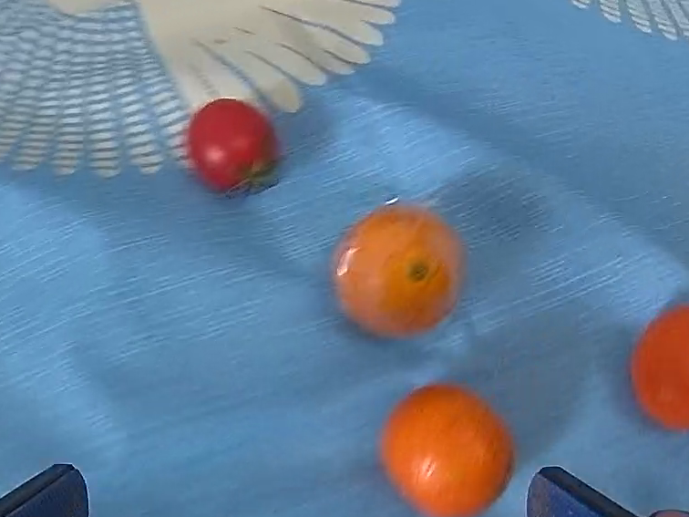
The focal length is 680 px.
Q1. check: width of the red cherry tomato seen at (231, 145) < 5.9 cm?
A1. Yes

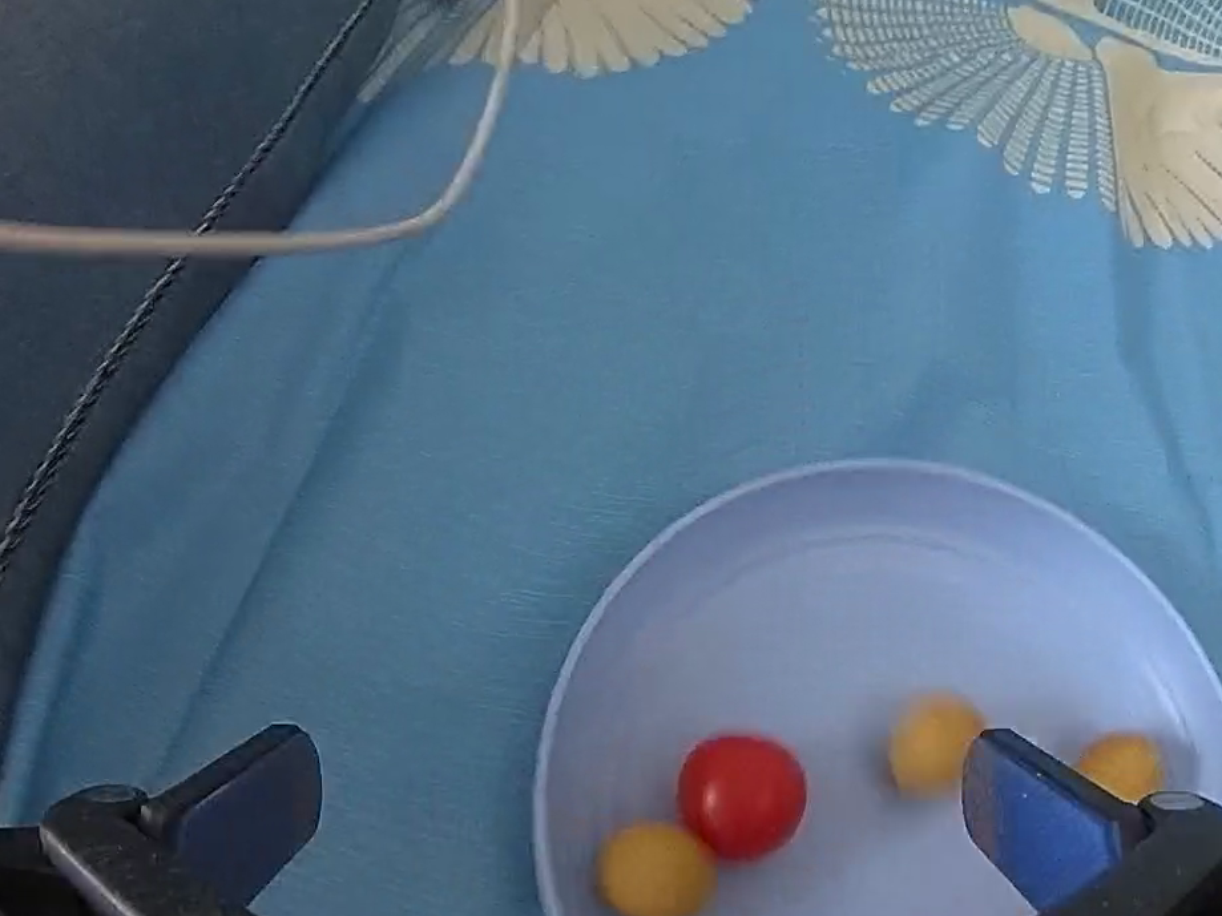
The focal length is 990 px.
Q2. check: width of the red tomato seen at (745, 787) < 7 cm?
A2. Yes

